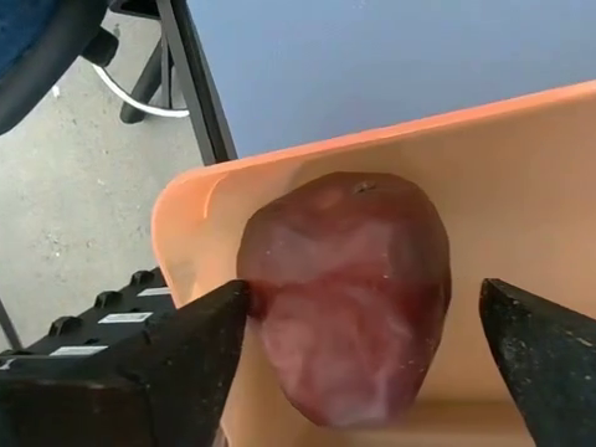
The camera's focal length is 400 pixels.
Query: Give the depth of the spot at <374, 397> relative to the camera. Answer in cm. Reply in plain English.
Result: About 9.1 centimeters from the camera.
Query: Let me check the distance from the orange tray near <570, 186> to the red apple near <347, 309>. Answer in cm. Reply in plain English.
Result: Around 9.5 centimeters.
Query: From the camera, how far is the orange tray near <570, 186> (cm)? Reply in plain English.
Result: Roughly 12.8 centimeters.
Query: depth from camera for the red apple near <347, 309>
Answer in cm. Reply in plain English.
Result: Maybe 9.1 centimeters.
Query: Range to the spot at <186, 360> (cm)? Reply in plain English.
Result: Close to 7.2 centimeters.
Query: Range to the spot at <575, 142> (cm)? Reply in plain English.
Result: Close to 12.4 centimeters.
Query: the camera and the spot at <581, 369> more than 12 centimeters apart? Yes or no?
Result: No.
